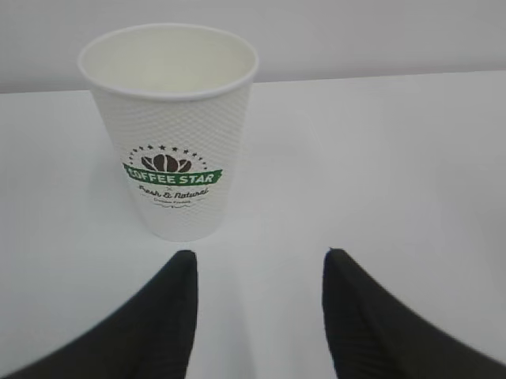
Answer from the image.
Prompt: longest dimension the paper cup
Answer in cm. Use a full sentence.
Response: The estimate for the length of the paper cup is 11.5 cm.

Prompt: I'm wondering whether the paper cup is less wide than 10 cm. Write 1 for yes and 0 for no.
Response: 1

Prompt: What distance separates the paper cup from the camera, in cm? Use a full sentence.
Response: From the look of it, the paper cup is 18.6 cm from the camera.

